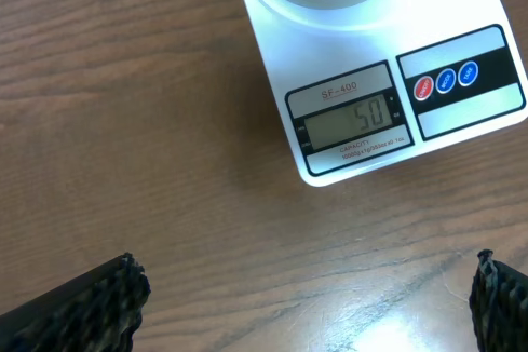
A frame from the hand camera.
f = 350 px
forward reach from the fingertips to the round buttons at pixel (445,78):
14.5 centimeters
